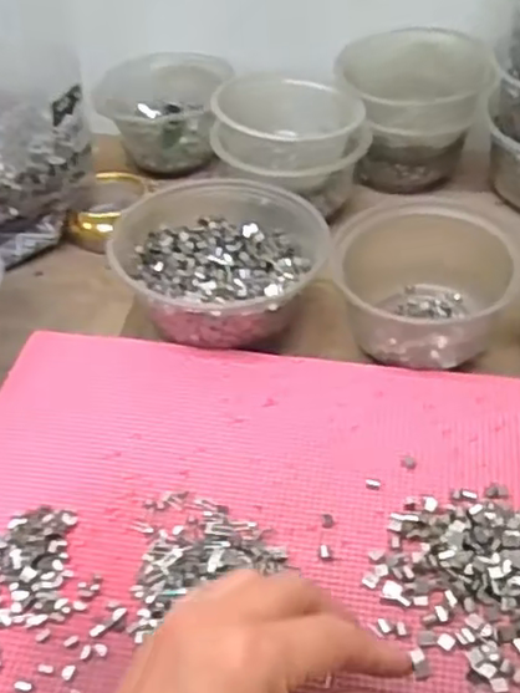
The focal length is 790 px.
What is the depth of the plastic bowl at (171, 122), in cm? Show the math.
Edge pixels: (101, 78), (230, 77)
Real size ~ 10.8 cm
Size in pixels = sqrt((230 - 101)**2 + (78 - 77)**2) = 129 px
Distance = focal length * real size / size in pixels = 790 * 10.8 / 129 = 66.1 cm
